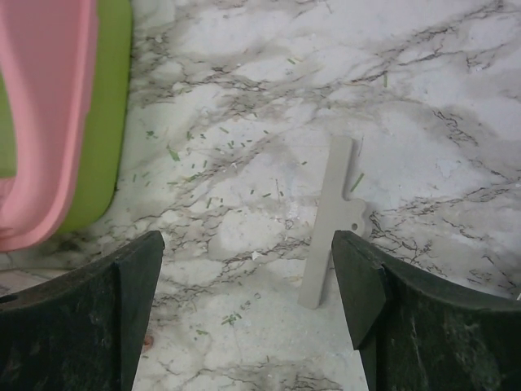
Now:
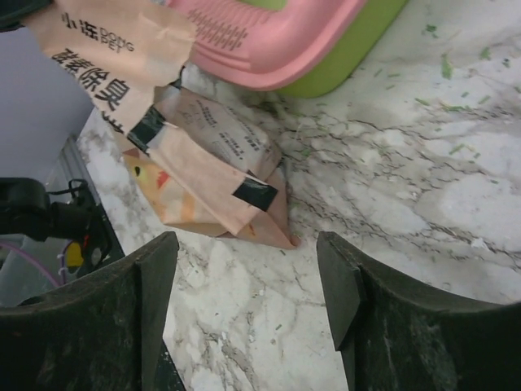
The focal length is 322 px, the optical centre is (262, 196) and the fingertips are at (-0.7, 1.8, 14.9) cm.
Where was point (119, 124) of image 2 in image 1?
out of view
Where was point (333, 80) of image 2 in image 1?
[103, 199]
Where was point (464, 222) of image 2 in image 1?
[240, 247]
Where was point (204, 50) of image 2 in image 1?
out of view
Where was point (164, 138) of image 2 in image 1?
out of view
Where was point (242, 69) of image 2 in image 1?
[11, 236]
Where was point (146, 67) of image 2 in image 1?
out of view
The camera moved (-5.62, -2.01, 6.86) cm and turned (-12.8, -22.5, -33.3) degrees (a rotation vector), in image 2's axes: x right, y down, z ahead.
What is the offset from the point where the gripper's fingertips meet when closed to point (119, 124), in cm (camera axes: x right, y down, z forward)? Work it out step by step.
In image 1: out of view, so can't triangulate
Depth ≈ 23.2 cm
Right of the camera = (x − centre x) × depth / focal length = (119 − 262) × 23.2 / 322 = -10.3 cm
Down from the camera = (y − centre y) × depth / focal length = (124 − 196) × 23.2 / 322 = -5.2 cm
From the fingertips = (right, down, depth) − fingertips = (-10.3, -5.2, 23.2) − (-0.7, 1.8, 14.9) = (-9.6, -7.0, 8.3) cm
Between the fingers? no
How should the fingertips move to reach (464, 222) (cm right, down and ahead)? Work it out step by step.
In image 1: (240, 247)
Lens distortion: small
Without the rotation = (240, 247) rotated by (12.8, 22.5, 33.3) degrees = (358, 194)
Parallax in x = 358 − 464 = -106 px
Pixels from centre = 358 − 262 = 96 px
Depth = (focal length × move right − pixels from centre × move ahead) / parallax = (322 × (-5.62) − 96 × 6.86) / (-106) = (-1809.64 − 658.56) / (-106) = -2468.2 / (-106) = 23.3 cm
Right of the camera ≈ 14.9 cm
Down from the camera ≈ 1.9 cm
From the fingertips = (right, down, depth) − fingertips = (14.9, 1.9, 23.3) − (-0.7, 1.8, 14.9) = (15.6, 0.1, 8.4) cm
Between the fingers? no
